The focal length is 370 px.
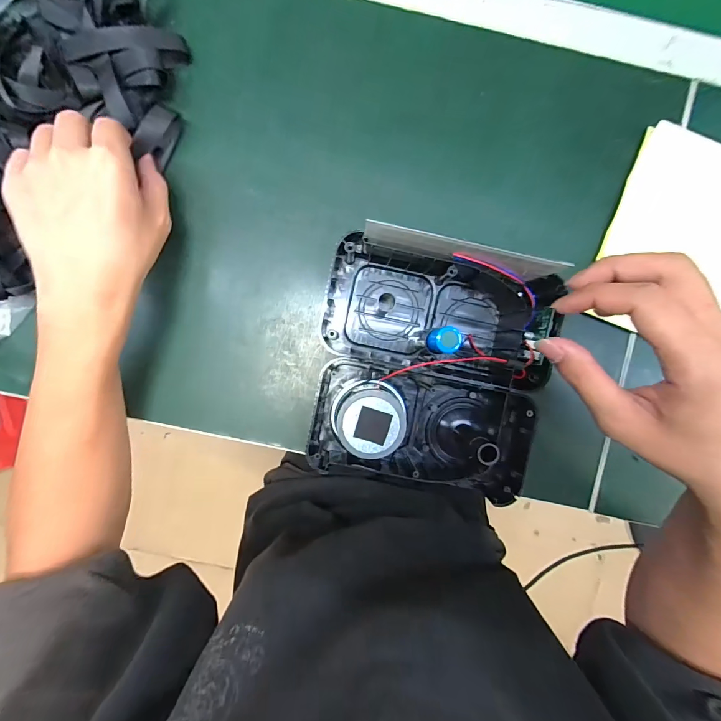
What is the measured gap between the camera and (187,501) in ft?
3.80

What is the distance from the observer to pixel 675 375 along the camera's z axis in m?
0.18

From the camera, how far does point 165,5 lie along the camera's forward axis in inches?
12.32

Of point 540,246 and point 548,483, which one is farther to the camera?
point 548,483

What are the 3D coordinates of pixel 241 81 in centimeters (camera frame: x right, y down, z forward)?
(-10.6, -24.9, 32.8)

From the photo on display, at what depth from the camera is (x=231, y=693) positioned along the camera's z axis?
213 millimetres

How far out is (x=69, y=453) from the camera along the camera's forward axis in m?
0.26

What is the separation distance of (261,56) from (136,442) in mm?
1086

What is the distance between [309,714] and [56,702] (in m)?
0.14

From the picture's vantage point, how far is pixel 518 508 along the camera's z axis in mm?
1211

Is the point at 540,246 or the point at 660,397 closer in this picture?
the point at 660,397

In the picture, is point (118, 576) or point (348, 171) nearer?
point (118, 576)

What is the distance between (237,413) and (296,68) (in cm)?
32.1

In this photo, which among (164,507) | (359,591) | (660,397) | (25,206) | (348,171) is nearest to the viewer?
(660,397)

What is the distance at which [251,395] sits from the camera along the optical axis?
1.089 ft

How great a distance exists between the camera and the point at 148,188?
0.933 ft

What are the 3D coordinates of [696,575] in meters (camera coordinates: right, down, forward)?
(0.228, 0.146, 0.249)

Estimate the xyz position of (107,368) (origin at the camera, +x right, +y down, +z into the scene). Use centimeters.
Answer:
(-18.2, 0.6, 26.4)

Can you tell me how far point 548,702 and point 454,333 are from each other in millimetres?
259

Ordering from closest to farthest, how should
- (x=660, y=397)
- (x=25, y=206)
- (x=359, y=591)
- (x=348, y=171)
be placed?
(x=660, y=397), (x=25, y=206), (x=359, y=591), (x=348, y=171)

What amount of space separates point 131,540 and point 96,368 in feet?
3.79

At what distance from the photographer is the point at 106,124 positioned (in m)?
0.25

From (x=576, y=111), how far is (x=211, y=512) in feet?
4.22
